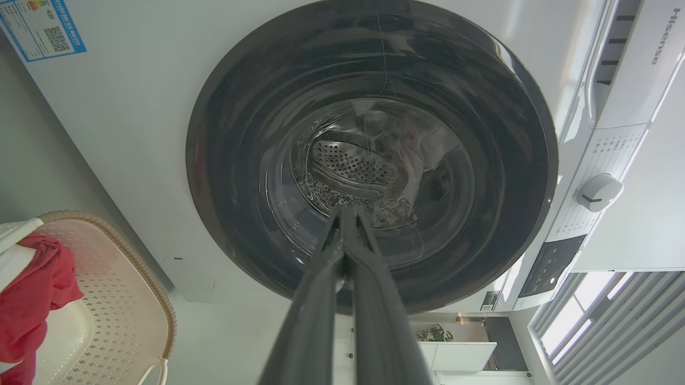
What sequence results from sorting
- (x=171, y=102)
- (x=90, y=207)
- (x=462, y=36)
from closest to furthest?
(x=462, y=36), (x=171, y=102), (x=90, y=207)

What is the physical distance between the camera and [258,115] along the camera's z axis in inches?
12.40

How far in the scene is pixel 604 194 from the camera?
35.0 cm

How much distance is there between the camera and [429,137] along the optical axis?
0.341 meters

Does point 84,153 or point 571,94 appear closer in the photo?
point 571,94

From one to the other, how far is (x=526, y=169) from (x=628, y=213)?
25.4cm

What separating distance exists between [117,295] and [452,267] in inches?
21.16

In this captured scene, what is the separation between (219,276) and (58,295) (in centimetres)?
24.9

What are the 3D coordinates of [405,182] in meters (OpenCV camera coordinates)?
(0.097, -0.035, 0.406)

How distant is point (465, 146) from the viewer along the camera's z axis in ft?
1.052

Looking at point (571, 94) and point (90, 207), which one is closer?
point (571, 94)

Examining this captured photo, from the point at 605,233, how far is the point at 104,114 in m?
0.781

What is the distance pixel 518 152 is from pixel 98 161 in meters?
0.591

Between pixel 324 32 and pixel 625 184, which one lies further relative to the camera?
pixel 625 184

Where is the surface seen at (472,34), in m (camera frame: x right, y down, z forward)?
(0.122, -0.161, 0.240)

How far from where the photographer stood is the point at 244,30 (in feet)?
0.880

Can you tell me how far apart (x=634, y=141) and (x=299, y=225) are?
0.485m

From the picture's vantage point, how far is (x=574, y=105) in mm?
290

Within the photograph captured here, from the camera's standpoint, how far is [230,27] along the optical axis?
269mm

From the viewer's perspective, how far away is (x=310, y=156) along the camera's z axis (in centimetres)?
39.7

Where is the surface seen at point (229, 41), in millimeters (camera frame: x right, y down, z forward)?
(-123, -177, 276)

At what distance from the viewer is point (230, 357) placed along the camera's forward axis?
0.888 metres

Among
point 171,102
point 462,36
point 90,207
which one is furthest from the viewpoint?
point 90,207
